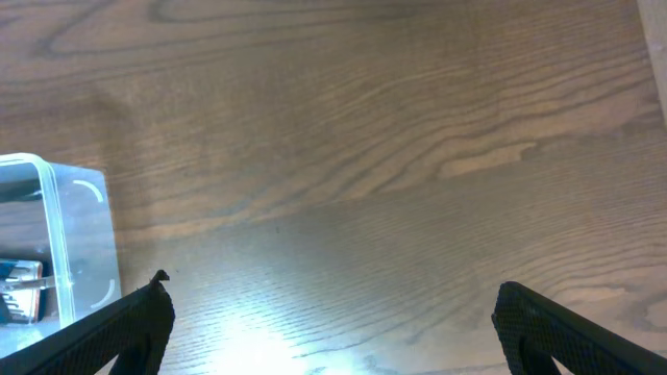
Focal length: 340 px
Looking at this frame, how far are the fingertips from the container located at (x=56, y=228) in inches? Tell me briefly.
Answer:
I estimate 12.0 in.
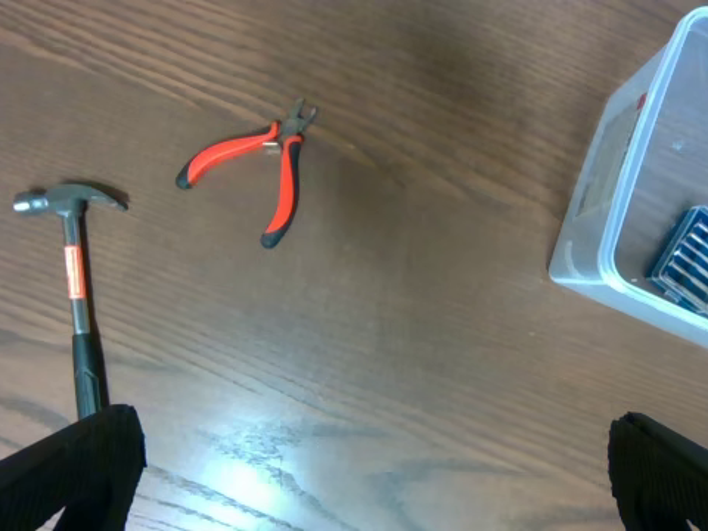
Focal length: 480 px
Looking at this frame, how far are the fingertips from the pliers in inches? Tell me briefly.
Answer:
I estimate 11.5 in.
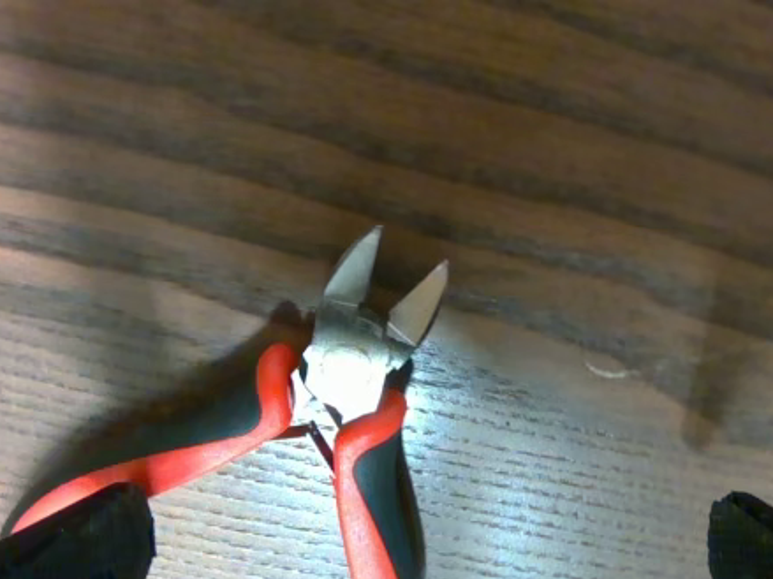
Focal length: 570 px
Looking at this frame, how far are the fingertips from the pliers in inches? Tell me briefly.
Answer:
I estimate 1.1 in.
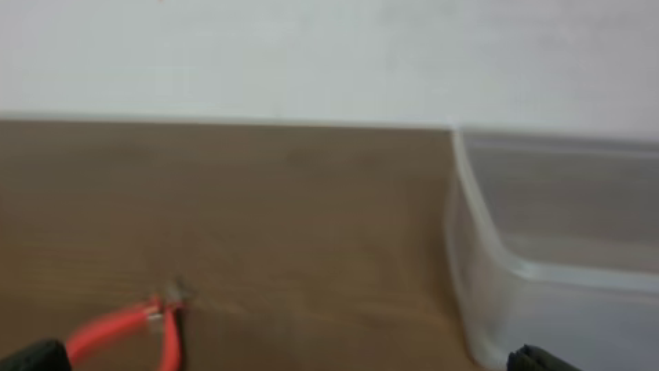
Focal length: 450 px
Looking at this frame, how far are the fingertips from the pliers in inches? Tell me briefly.
Answer:
I estimate 10.1 in.
